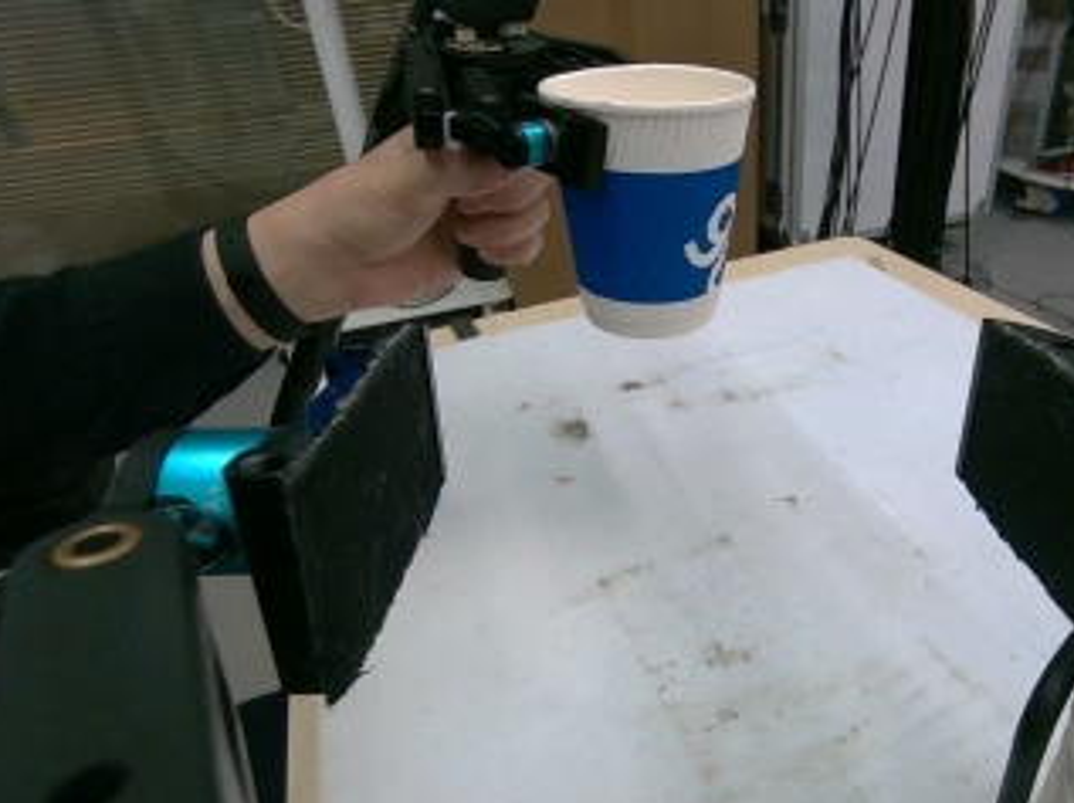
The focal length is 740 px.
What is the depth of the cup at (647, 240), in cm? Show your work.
Actual span ≈ 10.5 cm
Opposite edges: (647, 66), (647, 337)
Span in the image = 337 - 66 = 271 px
Depth = focal length · actual span / span in the image = 740 · 10.5 / 271 = 28.7 cm
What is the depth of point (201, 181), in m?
2.198
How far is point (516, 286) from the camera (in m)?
2.067
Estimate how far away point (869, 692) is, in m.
0.309
